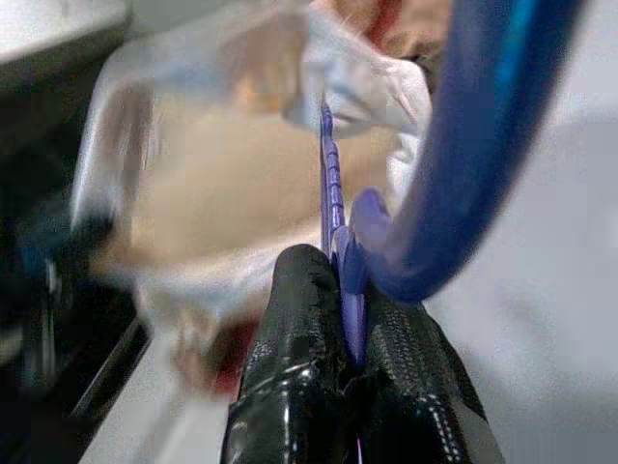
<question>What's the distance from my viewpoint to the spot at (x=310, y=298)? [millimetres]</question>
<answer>68 millimeters</answer>
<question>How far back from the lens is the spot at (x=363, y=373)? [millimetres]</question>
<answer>64 millimeters</answer>
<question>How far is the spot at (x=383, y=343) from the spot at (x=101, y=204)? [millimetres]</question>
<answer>181 millimeters</answer>
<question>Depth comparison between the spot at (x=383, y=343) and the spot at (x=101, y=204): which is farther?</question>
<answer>The spot at (x=101, y=204)</answer>
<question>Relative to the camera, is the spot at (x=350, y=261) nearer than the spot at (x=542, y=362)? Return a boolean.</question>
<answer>True</answer>
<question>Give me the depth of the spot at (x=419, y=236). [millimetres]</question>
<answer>54 millimeters</answer>
